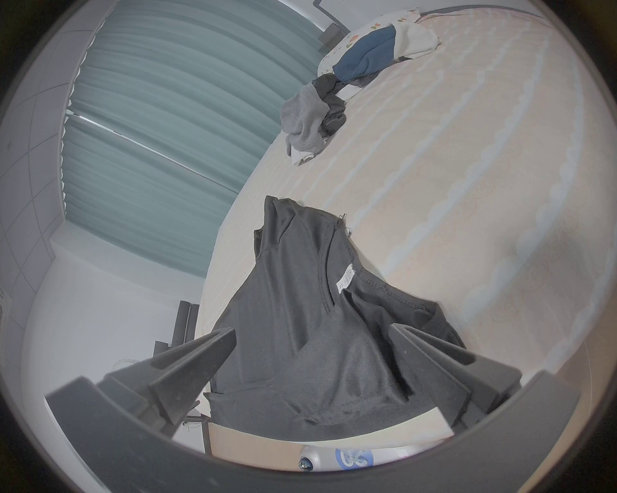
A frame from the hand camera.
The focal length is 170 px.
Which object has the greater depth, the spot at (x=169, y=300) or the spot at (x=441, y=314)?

spot at (x=169, y=300)

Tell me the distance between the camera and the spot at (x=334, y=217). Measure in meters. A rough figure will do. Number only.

0.23

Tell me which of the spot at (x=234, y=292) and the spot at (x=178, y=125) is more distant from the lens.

spot at (x=178, y=125)

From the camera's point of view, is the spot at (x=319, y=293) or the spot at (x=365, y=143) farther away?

spot at (x=365, y=143)

